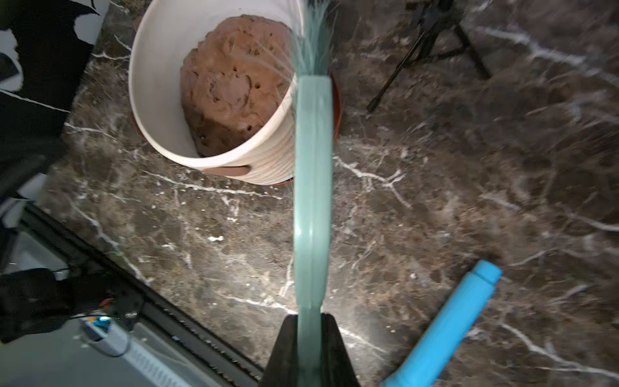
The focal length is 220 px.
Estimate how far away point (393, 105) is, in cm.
33.4
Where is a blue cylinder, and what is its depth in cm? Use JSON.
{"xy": [420, 370], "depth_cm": 26.9}
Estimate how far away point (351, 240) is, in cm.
33.4
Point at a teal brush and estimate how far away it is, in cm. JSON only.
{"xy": [312, 202], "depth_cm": 6.3}
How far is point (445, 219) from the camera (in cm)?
30.6
